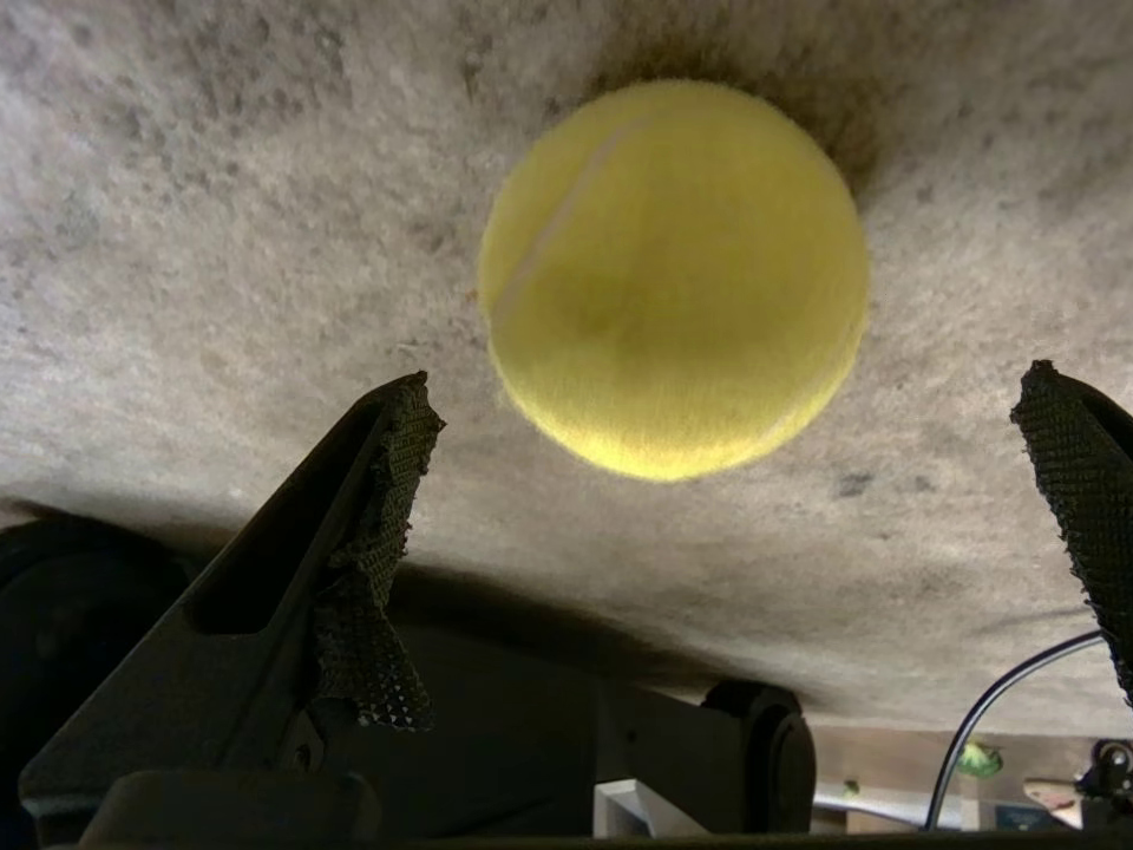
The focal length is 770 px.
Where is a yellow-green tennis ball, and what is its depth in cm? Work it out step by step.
Location: (678, 255)
Endpoints: (625, 90), (723, 468)
Size in pixels = sqrt((723 - 625)**2 + (468 - 90)**2) = 390 px
Real size ~ 6.0 cm
Depth = focal length * real size / size in pixels = 770 * 6.0 / 390 = 11.8 cm
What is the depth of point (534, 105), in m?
0.14
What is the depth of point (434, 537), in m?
0.40
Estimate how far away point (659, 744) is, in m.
0.51
